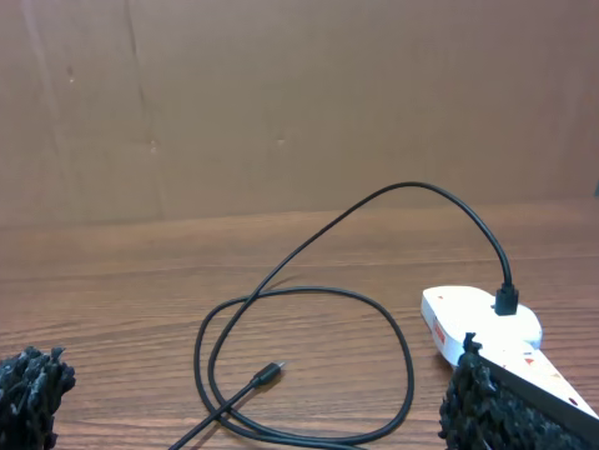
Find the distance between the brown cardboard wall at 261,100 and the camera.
56.5 cm or so.
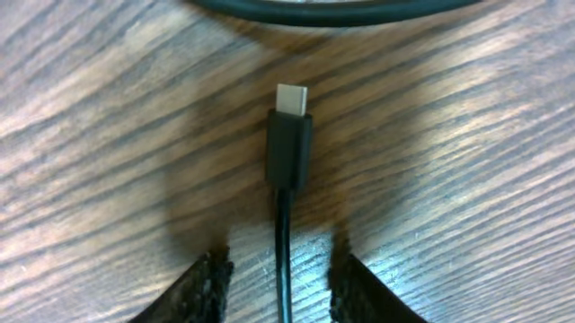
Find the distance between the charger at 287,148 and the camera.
7.9 cm or so.
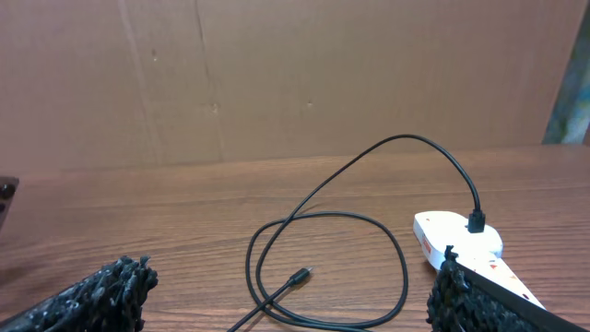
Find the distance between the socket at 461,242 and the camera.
28.6 cm or so.
